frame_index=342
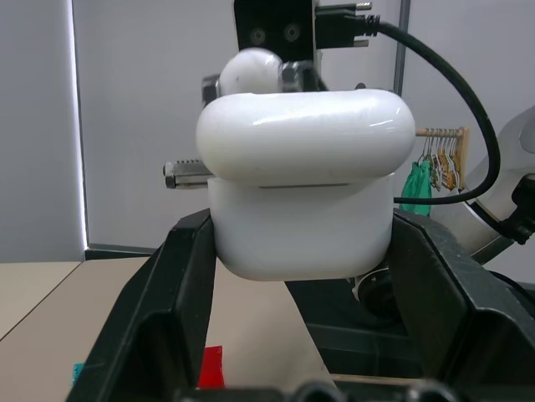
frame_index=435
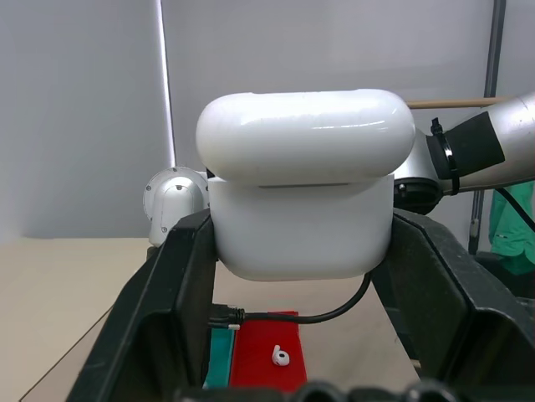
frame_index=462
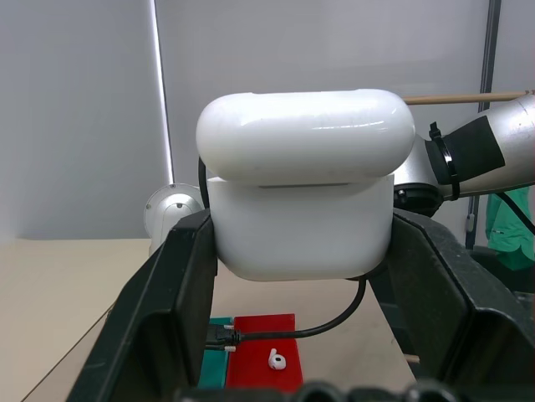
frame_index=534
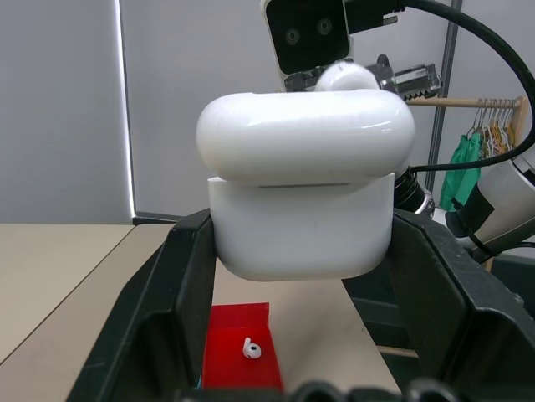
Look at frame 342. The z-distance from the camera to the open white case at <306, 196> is 83 mm.
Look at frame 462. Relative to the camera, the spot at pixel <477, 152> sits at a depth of 245 mm.
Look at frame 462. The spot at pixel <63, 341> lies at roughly 379 mm from the camera.
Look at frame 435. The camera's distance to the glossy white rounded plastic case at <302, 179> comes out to 78 mm.
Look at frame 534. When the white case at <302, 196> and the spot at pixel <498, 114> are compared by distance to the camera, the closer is the white case at <302, 196>.
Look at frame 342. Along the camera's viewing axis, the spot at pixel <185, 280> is 64 mm out.
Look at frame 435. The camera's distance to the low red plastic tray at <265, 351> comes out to 336 mm.
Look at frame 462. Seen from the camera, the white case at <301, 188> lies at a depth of 84 mm.
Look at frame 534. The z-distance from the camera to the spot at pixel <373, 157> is 72 mm.
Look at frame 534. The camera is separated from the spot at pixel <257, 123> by 71 mm.
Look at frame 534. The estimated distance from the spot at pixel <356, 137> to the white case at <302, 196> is 21 mm.
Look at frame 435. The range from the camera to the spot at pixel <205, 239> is 84 mm.
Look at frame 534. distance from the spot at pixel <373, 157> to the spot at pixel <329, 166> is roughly 10 mm
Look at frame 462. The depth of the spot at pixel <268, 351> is 336 mm.
